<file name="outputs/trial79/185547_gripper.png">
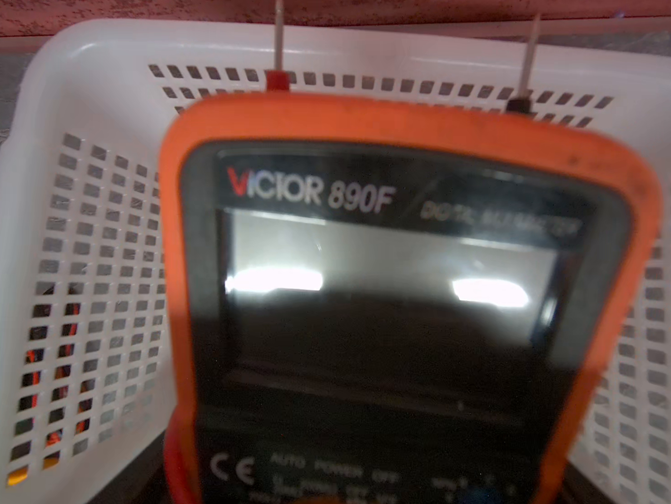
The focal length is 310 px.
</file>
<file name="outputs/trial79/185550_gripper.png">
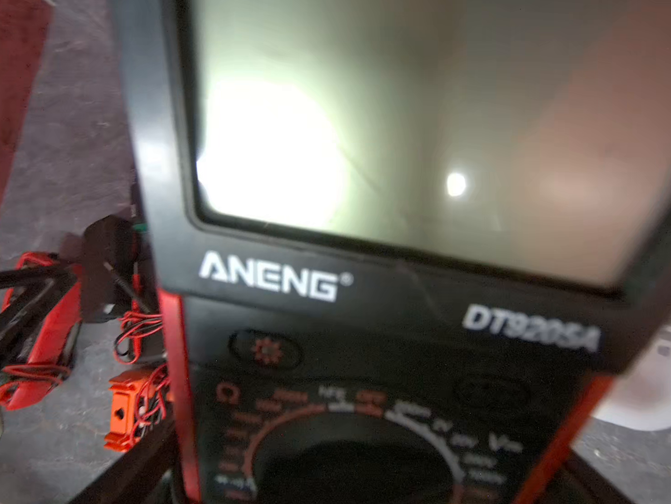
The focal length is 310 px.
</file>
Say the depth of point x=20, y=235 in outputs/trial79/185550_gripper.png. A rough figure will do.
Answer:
roughly 473mm
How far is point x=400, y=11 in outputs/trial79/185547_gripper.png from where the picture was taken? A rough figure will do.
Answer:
roughly 271mm
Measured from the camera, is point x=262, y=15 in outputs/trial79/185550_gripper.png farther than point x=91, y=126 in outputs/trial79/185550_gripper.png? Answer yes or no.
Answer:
no
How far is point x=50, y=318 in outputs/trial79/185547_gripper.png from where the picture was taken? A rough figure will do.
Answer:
roughly 163mm
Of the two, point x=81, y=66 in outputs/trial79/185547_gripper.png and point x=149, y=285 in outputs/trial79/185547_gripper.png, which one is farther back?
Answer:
point x=149, y=285 in outputs/trial79/185547_gripper.png
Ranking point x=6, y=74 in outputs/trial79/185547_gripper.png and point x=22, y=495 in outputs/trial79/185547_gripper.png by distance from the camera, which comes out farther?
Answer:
point x=6, y=74 in outputs/trial79/185547_gripper.png
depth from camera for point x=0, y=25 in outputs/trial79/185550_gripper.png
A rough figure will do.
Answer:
roughly 498mm
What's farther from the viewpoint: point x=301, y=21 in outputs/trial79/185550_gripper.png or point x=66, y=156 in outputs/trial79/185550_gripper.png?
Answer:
point x=66, y=156 in outputs/trial79/185550_gripper.png
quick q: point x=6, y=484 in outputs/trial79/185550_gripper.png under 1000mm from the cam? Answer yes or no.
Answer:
yes
